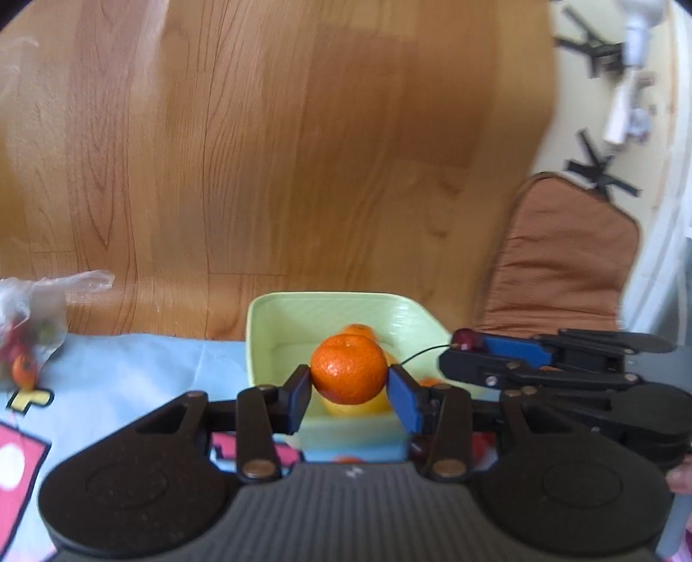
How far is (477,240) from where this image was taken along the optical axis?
354 mm

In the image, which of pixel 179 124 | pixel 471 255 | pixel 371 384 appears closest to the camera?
pixel 371 384

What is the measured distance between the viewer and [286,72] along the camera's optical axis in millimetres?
219

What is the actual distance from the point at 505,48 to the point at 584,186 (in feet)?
0.72

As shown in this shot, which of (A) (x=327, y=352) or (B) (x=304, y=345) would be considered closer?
(A) (x=327, y=352)

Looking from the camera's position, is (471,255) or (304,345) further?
(471,255)

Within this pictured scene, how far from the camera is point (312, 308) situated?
311mm

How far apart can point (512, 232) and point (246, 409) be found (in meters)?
0.35

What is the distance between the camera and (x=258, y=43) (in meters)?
0.20

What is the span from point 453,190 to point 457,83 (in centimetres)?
11.4

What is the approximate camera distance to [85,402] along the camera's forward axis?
0.18 metres

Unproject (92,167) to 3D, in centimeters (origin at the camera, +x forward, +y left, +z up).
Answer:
(22.3, 26.1, 13.0)

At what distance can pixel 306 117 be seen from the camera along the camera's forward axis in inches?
9.59

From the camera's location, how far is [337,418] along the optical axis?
0.552ft

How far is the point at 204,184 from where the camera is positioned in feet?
0.86

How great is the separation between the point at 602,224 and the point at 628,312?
0.27 meters

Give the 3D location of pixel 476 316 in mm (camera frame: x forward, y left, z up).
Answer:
(392, -156, -24)

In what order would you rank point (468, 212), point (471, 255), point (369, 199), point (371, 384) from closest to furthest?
point (371, 384)
point (369, 199)
point (468, 212)
point (471, 255)

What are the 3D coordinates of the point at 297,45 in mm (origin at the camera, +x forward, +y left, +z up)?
(207, 47, 212)

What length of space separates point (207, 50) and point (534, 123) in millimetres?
328

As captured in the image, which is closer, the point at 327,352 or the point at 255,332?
the point at 327,352

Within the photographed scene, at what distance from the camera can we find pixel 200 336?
0.29m

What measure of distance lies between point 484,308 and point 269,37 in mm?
381
